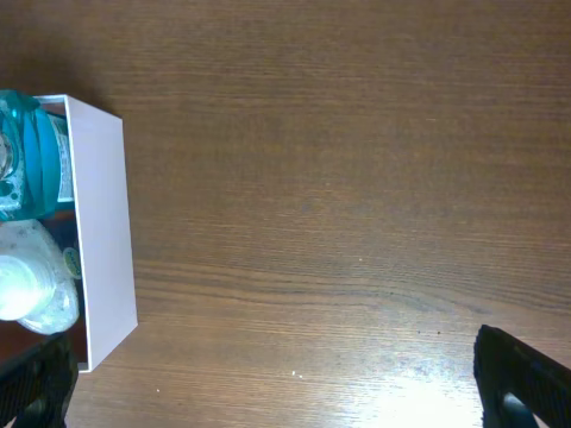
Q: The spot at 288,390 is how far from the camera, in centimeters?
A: 35.9 cm
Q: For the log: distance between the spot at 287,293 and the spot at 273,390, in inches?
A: 3.7 in
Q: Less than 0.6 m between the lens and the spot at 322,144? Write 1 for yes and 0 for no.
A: 1
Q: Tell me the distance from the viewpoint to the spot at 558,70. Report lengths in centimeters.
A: 34.4 cm
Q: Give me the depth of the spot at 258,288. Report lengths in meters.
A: 0.351 m
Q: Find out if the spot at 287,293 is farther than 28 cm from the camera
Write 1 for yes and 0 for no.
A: 1
